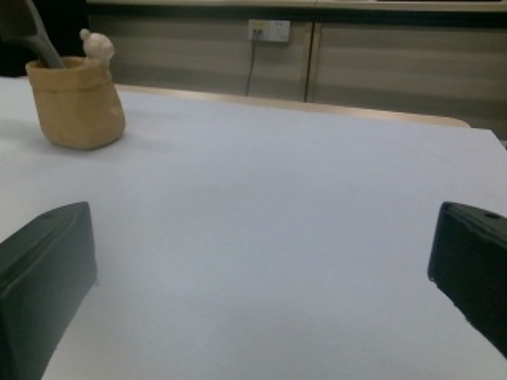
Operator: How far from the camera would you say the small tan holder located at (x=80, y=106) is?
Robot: Roughly 319 mm.
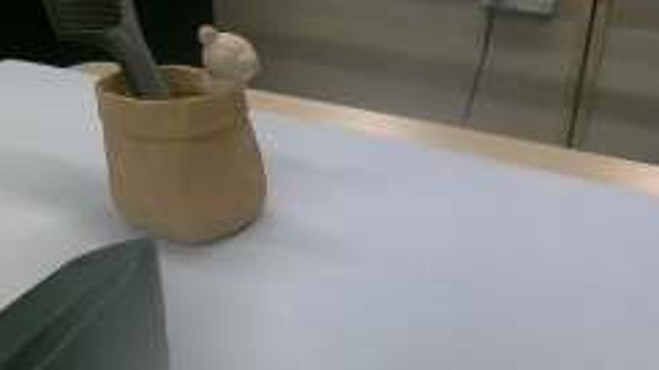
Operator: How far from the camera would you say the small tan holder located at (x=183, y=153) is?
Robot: Roughly 291 mm.
